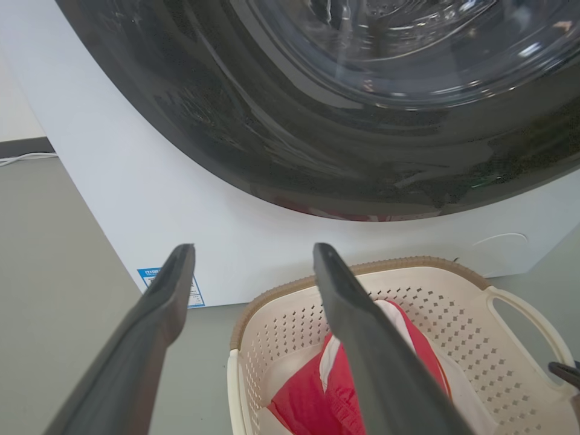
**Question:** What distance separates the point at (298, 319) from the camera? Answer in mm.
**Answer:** Approx. 379 mm

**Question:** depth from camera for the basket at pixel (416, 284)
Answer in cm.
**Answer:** Approx. 38.6 cm

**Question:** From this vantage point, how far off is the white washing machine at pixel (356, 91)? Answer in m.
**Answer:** Approx. 0.245 m

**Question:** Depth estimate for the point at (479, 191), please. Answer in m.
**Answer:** Approx. 0.288 m

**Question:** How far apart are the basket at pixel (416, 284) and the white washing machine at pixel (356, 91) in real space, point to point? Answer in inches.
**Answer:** Approx. 10.0 in

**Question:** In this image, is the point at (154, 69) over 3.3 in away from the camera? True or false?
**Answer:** True

